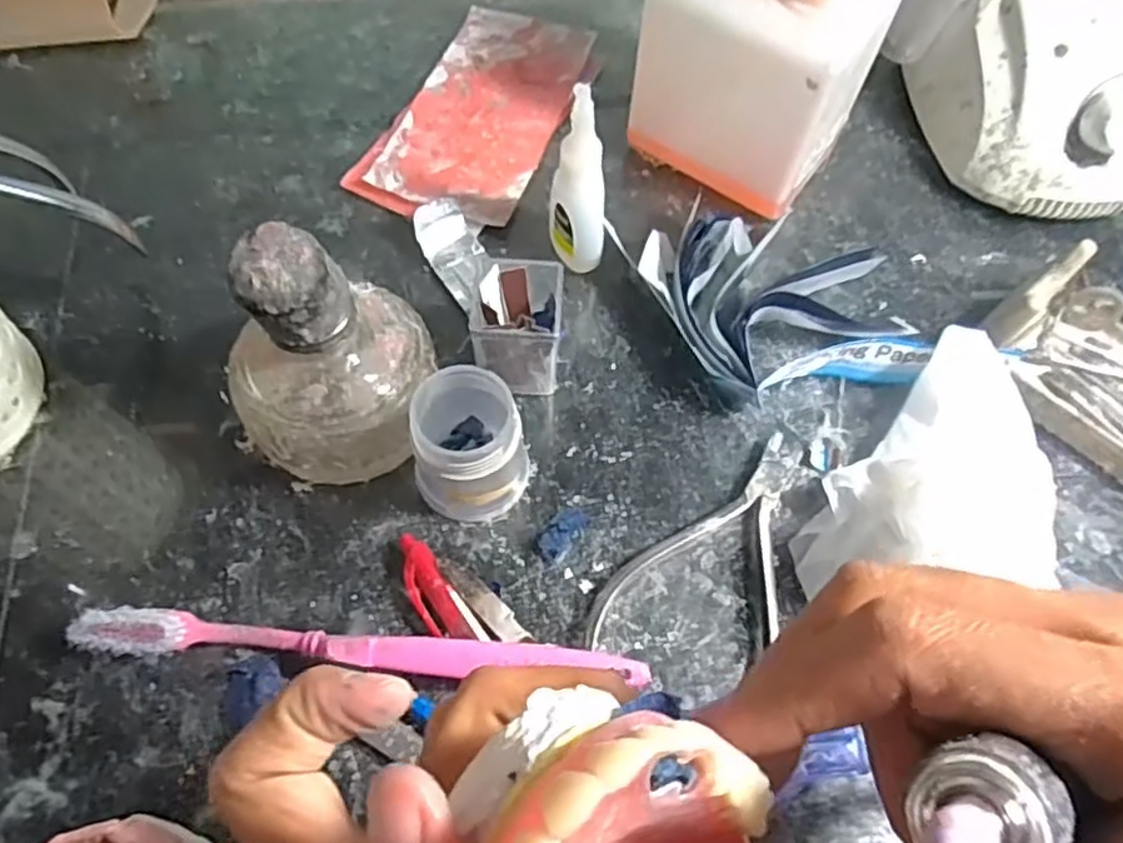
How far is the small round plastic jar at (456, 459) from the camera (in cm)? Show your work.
Edges: (470, 364), (470, 522)
Actual size across the view ≈ 5.9 cm
Size in the image = 522 - 364 = 158 px
Focal length ≈ 770 px
Distance = focal length · actual size / size in the image = 770 · 5.9 / 158 = 28.8 cm
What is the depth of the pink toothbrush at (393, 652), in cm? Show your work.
Edges: (66, 627), (651, 670)
Actual size across the view ≈ 20.3 cm
Size in the image = √((651 - 66)² + (670 - 627)²) = 587 px
Distance = focal length · actual size / size in the image = 770 · 20.3 / 587 = 26.6 cm
